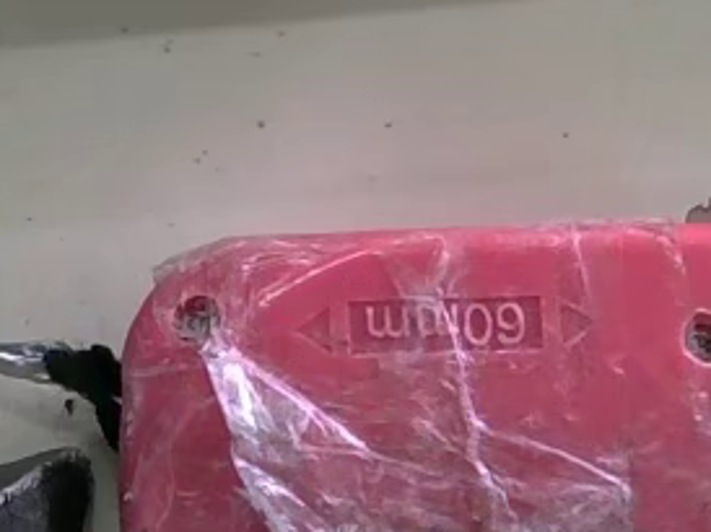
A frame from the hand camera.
Camera distance of the spot at pixel (x=112, y=289) in centimeters?
10.8 cm.
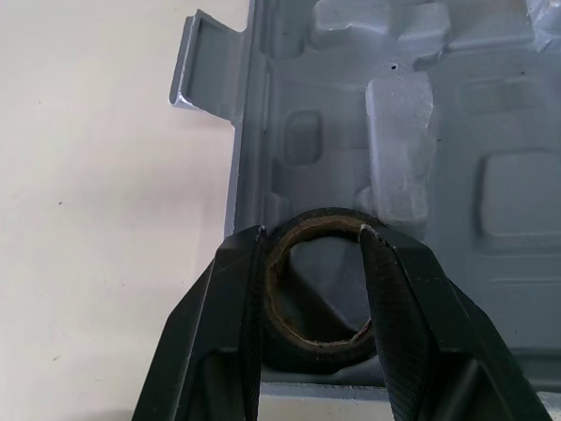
Camera distance of the spot at pixel (x=525, y=304) in centimeters?
9.6 cm.
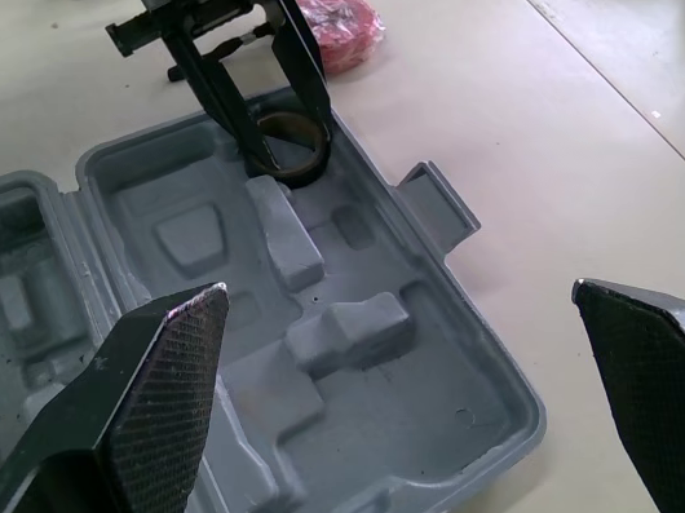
Camera distance of the spot at pixel (x=347, y=465) in centimeters?
18.6 cm.
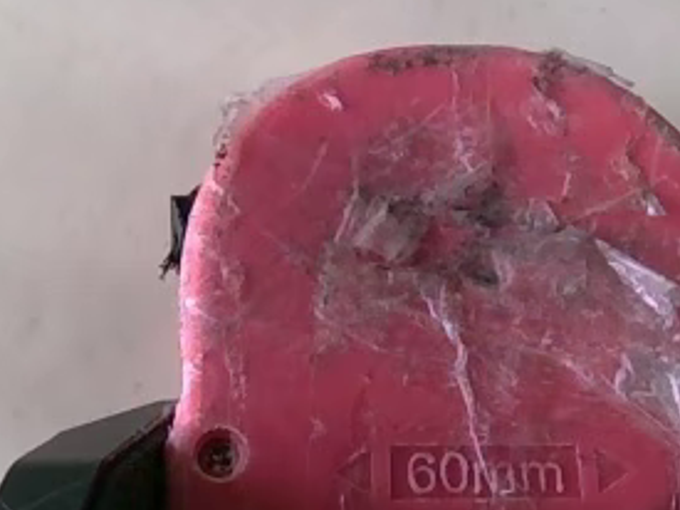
Camera distance of the spot at pixel (x=604, y=216) in centimeters?
9.8 cm.
